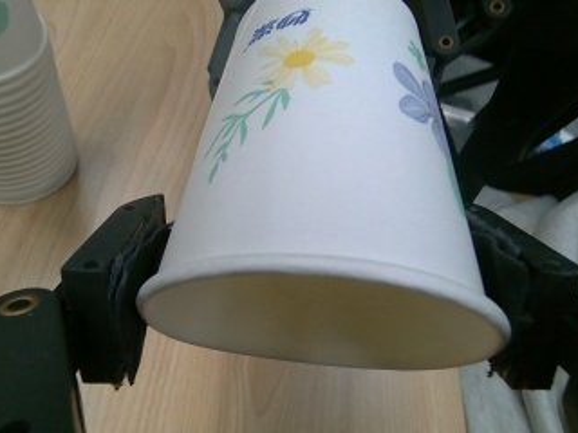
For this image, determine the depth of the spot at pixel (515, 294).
About 7.7cm.
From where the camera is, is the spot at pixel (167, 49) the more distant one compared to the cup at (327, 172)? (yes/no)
Yes.
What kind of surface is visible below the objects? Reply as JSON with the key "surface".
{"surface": "light wood-grain tabletop"}
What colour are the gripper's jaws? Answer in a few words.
Black or very dark
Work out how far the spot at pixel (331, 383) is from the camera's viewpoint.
About 23.3cm.
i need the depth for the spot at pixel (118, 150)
About 27.3cm.
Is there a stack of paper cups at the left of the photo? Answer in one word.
Yes
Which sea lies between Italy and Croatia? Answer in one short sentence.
The Adriatic Sea lies between Italy and Croatia.
